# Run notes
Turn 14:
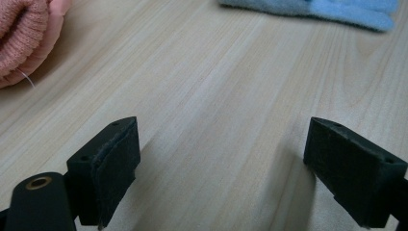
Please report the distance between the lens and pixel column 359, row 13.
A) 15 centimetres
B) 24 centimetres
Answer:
A
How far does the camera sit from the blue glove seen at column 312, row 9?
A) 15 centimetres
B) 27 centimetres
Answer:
A
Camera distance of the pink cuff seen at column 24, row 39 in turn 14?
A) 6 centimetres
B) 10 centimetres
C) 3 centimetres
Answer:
B
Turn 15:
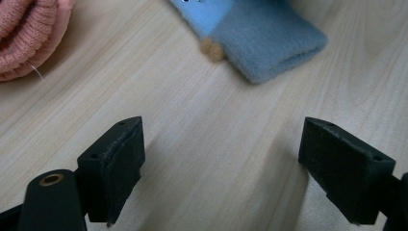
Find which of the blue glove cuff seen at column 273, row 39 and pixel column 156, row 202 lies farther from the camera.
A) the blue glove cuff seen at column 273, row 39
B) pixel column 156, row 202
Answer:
A
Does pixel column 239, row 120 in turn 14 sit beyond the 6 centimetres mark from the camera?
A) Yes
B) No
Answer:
A
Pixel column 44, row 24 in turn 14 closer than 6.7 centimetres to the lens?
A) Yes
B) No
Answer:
B
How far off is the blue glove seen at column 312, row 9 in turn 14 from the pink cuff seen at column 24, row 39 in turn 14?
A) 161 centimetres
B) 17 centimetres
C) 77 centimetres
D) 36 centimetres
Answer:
B
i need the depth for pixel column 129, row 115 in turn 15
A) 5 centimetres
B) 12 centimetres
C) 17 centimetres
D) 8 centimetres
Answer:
B
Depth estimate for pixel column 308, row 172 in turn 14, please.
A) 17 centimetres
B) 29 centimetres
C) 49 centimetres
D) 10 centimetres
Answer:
D
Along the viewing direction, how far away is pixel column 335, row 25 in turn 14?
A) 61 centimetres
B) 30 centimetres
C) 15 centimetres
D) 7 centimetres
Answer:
C
